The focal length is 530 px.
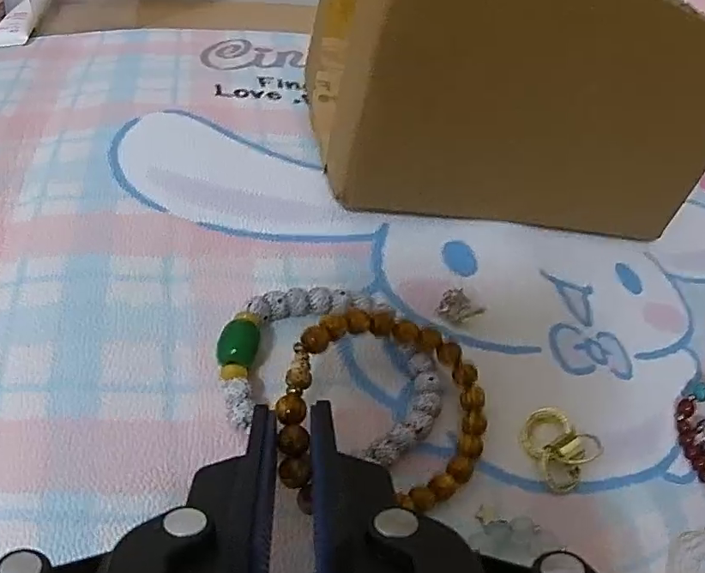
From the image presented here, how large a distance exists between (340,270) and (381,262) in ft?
0.06

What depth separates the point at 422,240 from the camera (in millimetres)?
204

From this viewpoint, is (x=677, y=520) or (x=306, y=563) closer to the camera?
(x=306, y=563)

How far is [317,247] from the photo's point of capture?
0.19 meters

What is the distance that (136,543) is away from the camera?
0.07m

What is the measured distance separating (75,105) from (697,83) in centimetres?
27.9

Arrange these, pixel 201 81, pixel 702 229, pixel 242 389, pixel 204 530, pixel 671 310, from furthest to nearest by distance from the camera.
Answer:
pixel 702 229 > pixel 201 81 > pixel 671 310 > pixel 242 389 > pixel 204 530

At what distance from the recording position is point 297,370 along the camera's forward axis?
14.3 centimetres

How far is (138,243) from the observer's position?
171mm

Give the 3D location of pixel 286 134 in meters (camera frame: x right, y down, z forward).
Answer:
(-0.029, -0.070, 0.233)

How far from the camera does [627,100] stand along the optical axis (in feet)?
0.57

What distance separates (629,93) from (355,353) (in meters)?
0.14

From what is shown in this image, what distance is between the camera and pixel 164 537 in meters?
0.07

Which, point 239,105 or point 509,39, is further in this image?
point 239,105

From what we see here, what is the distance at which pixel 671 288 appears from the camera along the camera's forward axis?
8.95 inches

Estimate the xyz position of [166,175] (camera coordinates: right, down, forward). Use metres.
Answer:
(-0.073, -0.045, 0.198)

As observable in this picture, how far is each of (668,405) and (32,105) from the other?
0.32 metres

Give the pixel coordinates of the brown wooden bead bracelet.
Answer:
(466, 399)

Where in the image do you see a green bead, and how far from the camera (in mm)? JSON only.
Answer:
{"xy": [240, 343], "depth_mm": 148}
